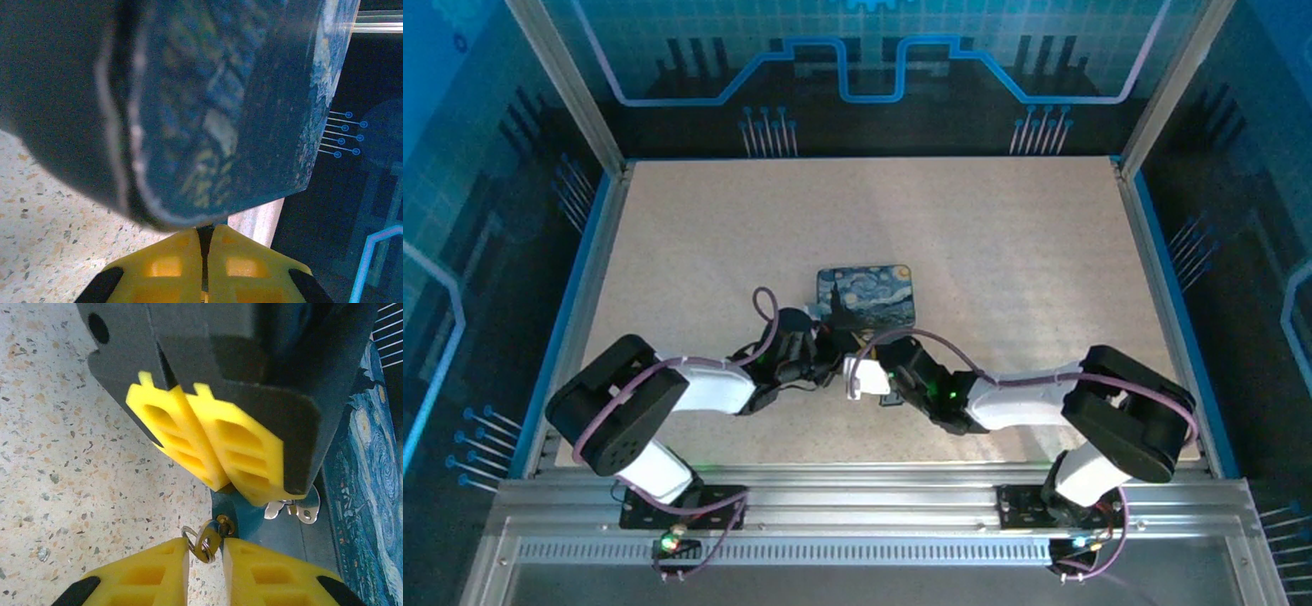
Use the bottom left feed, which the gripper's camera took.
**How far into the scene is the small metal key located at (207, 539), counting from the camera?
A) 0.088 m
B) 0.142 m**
A) 0.088 m

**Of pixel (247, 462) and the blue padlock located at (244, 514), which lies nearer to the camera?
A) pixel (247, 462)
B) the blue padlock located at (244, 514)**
A) pixel (247, 462)

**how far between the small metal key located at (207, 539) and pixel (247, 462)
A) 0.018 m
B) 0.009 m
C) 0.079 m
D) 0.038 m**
D) 0.038 m

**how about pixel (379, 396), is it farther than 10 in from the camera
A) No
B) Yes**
A) No

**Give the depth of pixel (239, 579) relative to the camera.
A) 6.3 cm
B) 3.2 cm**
A) 6.3 cm

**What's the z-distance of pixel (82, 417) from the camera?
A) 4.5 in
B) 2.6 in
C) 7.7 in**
A) 4.5 in

